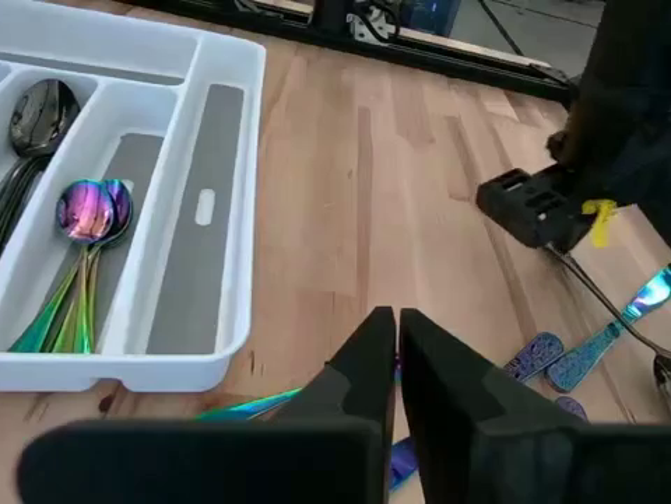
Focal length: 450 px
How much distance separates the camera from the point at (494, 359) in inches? 11 in
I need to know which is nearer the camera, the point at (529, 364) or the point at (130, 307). The point at (130, 307)
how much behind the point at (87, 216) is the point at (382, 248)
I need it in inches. 3 in
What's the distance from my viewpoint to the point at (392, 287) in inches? 12 in
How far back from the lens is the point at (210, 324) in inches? 10 in
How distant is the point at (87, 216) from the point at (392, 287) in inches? 8 in
